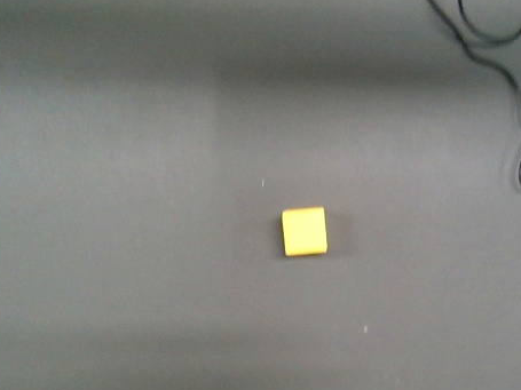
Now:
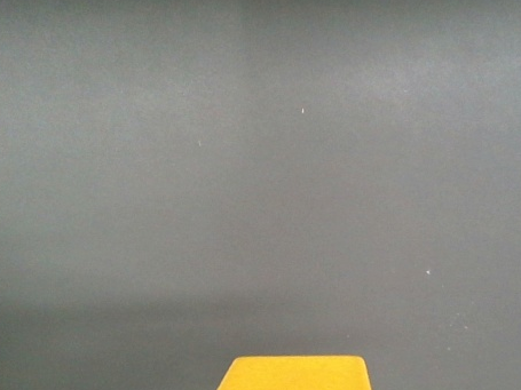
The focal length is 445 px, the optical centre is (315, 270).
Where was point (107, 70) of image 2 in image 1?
[96, 136]
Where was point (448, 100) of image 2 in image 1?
[387, 183]
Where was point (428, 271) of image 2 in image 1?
[366, 329]
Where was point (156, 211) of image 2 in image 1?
[128, 259]
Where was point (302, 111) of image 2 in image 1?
[263, 183]
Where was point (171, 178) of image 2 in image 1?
[143, 232]
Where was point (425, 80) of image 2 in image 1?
[368, 166]
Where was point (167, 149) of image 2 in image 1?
[143, 206]
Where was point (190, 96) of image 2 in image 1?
[167, 164]
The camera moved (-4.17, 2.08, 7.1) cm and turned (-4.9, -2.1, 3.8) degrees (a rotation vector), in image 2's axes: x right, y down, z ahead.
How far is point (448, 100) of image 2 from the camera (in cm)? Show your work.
Same point in image 1: (387, 183)
Lens distortion: small
Without the rotation = (387, 183) rotated by (4.9, 2.1, -3.8) degrees = (398, 137)
Disparity in x = 398 − 448 = -50 px
Pixels from centre = 398 − 315 = 83 px
Depth = (focal length × move right − pixels from centre × move ahead) ÷ disparity = (445 × (-4.17) − 83 × 7.1) ÷ (-50) = (-1855.65 − 589.3) ÷ (-50) = -2444.95 ÷ (-50) = 48.9 cm
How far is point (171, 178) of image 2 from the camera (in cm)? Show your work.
Same point in image 1: (143, 232)
Lens distortion: small
Without the rotation = (143, 232) rotated by (4.9, 2.1, -3.8) degrees = (157, 205)
Disparity in y = 205 − 178 = 27 px
Pixels from centre = 205 − 270 = -65 px
Depth = (focal length × move down − pixels from centre × move ahead) ÷ disparity = (445 × 2.08 − (-65) × 7.1) ÷ 27 = (925.6 − (-461.5)) ÷ 27 = 1387.1 ÷ 27 = 51.4 cm
